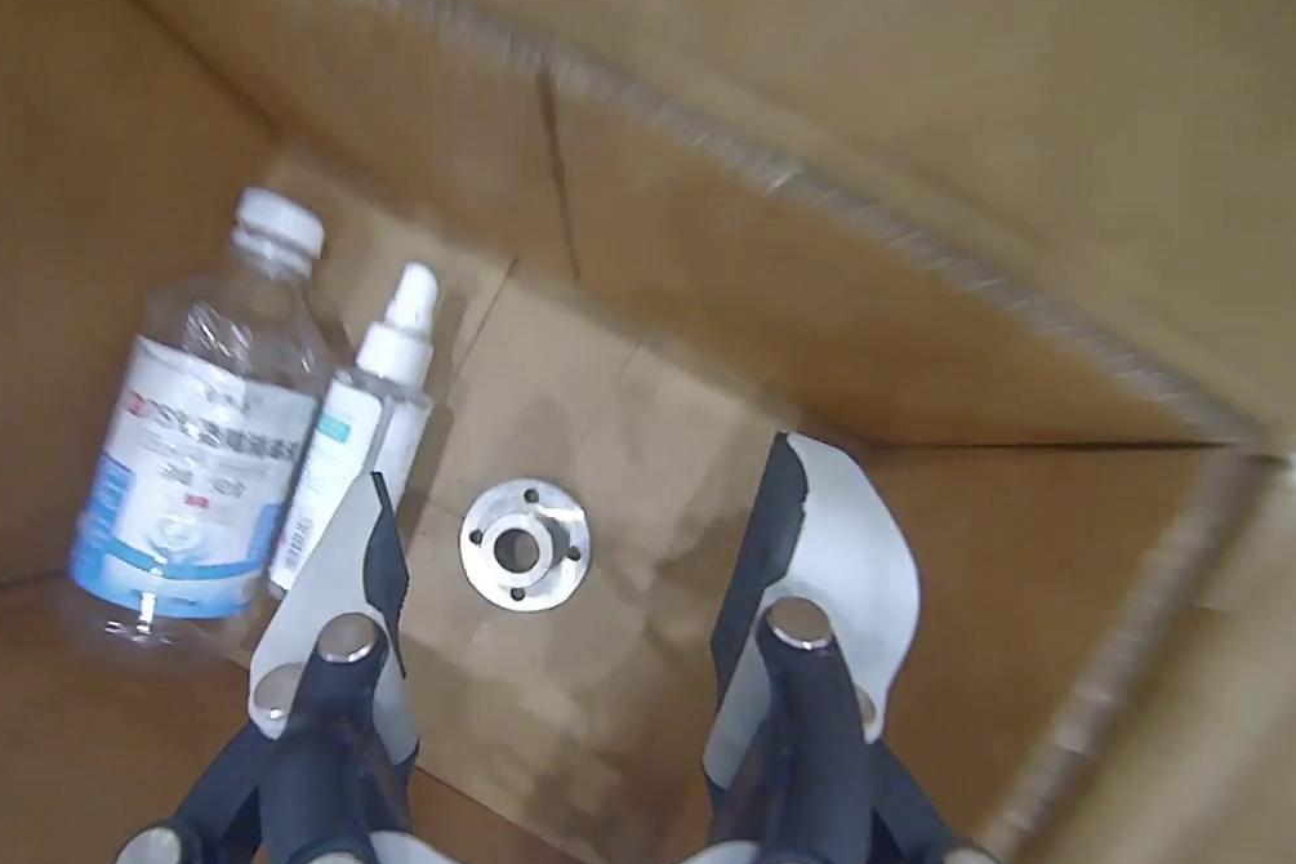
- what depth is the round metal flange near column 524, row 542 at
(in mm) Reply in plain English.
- The distance between the lens and the round metal flange near column 524, row 542 is 268 millimeters.
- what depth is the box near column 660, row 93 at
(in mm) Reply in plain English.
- The distance between the lens and the box near column 660, row 93 is 102 millimeters.
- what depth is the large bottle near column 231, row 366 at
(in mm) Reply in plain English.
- The distance between the lens and the large bottle near column 231, row 366 is 216 millimeters.
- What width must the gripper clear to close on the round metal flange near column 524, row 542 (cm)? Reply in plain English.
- Measured across, the round metal flange near column 524, row 542 comes to 5.5 centimeters.
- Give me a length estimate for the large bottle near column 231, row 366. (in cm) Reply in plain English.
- Measured along its longest side, the large bottle near column 231, row 366 is about 18.5 centimeters.
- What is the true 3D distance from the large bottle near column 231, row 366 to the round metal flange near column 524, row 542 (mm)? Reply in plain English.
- From the large bottle near column 231, row 366 to the round metal flange near column 524, row 542 it is 129 millimeters.
